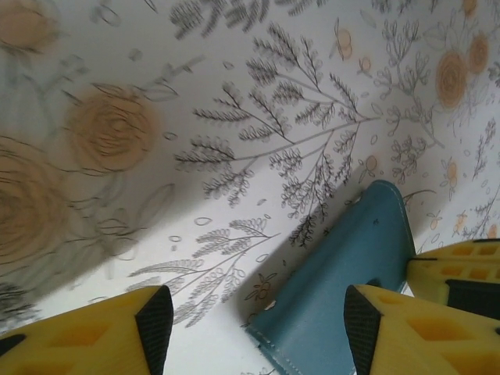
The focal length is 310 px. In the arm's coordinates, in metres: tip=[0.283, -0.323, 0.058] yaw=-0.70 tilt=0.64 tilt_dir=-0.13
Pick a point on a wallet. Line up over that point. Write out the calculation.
Wallet: at (299, 333)
Going straight down, the gripper lands at: (204, 259)
Gap right in the image ≈ 0.034 m
Gap up in the image ≈ -0.036 m
Image right, in the arm's axes = (cos(yaw), sin(yaw)) = (cos(-0.70), sin(-0.70)) = (0.765, -0.644)
Image up, in the arm's axes = (-sin(yaw), cos(yaw)) = (0.644, 0.765)
Move = gap right × image right + gap up × image up = 0.034 × (0.765, -0.644) + (-0.036) × (0.644, 0.765) = (0.003, -0.049) m
New position = tip + move = (0.283, -0.323) + (0.003, -0.049) = (0.286, -0.372) m
Distance to move = √(0.003² + (-0.049)²) = 0.049 m
Lined up already (within 0.02 m)? 0.049 ≥ 0.02, so no
